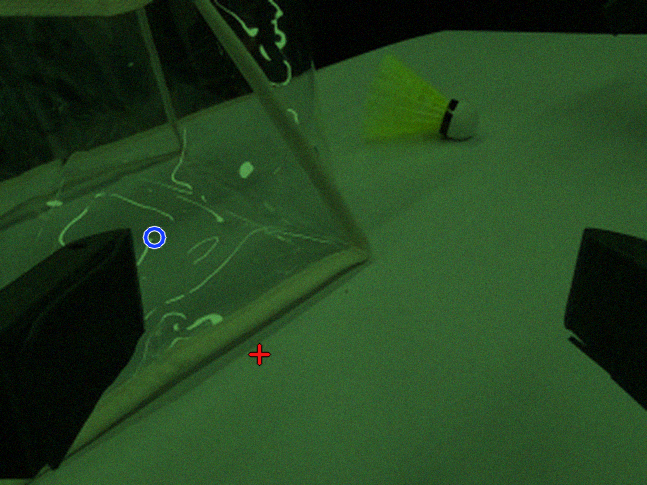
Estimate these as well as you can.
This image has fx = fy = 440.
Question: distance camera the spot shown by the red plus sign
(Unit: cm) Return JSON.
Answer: {"value_cm": 18.2}

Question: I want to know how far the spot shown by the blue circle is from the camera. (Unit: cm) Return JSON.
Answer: {"value_cm": 27.1}

